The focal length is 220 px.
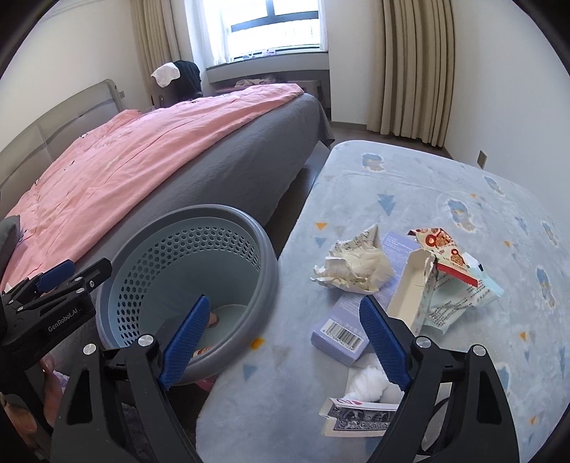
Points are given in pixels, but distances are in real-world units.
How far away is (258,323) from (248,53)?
3001 millimetres

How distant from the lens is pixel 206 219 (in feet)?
1.095

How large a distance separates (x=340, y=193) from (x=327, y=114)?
1943mm

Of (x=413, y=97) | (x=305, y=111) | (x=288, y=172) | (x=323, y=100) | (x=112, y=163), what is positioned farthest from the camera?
(x=323, y=100)

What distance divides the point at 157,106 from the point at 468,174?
2.156 meters

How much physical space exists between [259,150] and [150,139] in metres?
0.308

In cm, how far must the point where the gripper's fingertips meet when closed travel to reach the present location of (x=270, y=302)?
8.9

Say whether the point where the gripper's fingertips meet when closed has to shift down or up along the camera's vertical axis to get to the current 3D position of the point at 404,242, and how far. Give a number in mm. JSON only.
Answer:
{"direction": "up", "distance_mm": 33}

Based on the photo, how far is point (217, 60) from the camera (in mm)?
1871

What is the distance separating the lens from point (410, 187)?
0.346 meters

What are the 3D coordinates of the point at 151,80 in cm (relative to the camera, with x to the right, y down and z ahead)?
(-111.4, -131.3, 120.0)

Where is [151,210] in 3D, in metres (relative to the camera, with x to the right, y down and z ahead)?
(-0.247, -0.052, 0.346)

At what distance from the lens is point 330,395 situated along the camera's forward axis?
0.491 ft

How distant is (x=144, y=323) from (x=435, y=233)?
450mm

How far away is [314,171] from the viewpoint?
1.287 m

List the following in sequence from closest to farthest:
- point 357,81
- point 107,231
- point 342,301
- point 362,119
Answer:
1. point 342,301
2. point 107,231
3. point 357,81
4. point 362,119

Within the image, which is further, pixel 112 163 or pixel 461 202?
pixel 112 163

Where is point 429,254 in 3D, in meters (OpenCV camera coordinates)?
(0.129, 0.015, 0.166)

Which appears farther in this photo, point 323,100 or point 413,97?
point 323,100

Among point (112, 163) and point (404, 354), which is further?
point (112, 163)

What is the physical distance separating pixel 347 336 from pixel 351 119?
6.684 ft

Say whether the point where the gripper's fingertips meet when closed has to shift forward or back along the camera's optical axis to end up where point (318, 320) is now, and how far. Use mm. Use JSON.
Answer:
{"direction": "forward", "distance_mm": 74}

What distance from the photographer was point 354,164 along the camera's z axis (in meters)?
0.410

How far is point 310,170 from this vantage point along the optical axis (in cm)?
130.9

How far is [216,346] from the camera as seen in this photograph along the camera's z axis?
17.0cm

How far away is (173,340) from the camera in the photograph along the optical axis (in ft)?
0.233

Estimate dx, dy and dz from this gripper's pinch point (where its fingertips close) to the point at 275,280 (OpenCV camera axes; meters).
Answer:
(-0.012, 0.008, 0.099)
